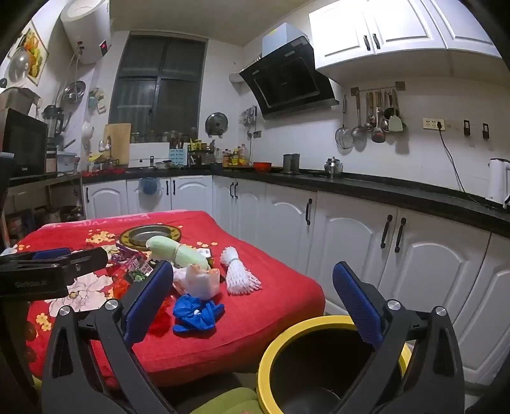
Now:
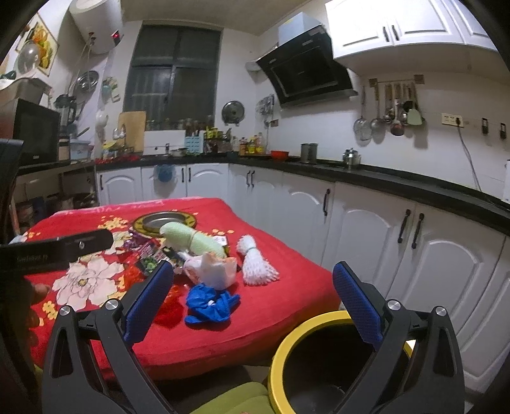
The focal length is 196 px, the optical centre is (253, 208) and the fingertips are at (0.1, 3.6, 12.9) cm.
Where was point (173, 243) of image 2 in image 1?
[159, 256]
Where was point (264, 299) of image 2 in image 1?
[248, 307]
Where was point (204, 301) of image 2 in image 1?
[190, 310]
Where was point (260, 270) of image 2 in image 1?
[243, 280]
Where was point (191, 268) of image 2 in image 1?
[176, 280]
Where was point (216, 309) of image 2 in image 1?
[202, 318]
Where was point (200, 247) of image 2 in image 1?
[185, 260]
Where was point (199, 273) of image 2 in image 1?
[184, 284]
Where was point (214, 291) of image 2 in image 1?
[199, 301]
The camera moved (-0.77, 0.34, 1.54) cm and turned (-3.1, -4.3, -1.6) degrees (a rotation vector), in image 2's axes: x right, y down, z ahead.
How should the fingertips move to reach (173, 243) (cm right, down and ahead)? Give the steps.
Match in image 1: (159, 256)
Lens distortion: too large to triangulate
Depth by eye: about 32.8 cm
Right of the camera: about -14.4 cm
Down from the camera: about 6.3 cm
Offset = (right, down, depth) - fingertips = (-14.4, 6.3, 32.8) - (0.1, 3.6, 12.9) = (-14.5, 2.7, 19.9) cm
Between the fingers? no
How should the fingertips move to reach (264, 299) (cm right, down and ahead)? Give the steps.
Match in image 1: (248, 307)
Lens distortion: small
With the camera's turn undone = (248, 307) rotated by (3.1, 4.3, 1.6) degrees = (260, 294)
Disparity in y = 294 - 299 = -5 px, too small to triangulate
Depth by eye: about 28.8 cm
Right of the camera: about 1.7 cm
Down from the camera: about 14.4 cm
Offset = (right, down, depth) - fingertips = (1.7, 14.4, 28.8) - (0.1, 3.6, 12.9) = (1.6, 10.8, 15.9) cm
Between the fingers? no
